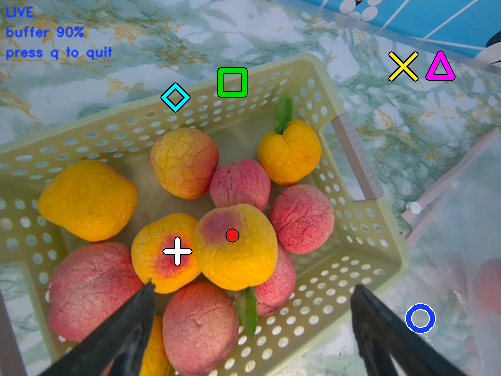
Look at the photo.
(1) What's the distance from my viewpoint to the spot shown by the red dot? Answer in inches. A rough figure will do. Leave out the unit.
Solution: 6
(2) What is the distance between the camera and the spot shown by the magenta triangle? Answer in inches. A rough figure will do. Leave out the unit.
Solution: 14
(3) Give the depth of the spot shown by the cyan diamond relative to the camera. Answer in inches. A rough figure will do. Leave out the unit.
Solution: 7
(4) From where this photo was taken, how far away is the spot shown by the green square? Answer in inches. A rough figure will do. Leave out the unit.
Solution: 7
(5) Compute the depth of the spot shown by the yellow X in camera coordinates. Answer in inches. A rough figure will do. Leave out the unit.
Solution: 13
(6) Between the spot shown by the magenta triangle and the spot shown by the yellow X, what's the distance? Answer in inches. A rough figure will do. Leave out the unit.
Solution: 3
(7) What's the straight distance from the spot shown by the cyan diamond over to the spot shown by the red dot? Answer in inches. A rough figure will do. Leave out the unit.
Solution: 5
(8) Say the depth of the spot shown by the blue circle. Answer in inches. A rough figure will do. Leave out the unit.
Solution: 11
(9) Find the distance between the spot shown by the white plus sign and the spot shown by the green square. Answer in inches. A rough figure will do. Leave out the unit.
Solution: 6
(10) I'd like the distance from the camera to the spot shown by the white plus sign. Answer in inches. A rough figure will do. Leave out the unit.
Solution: 7
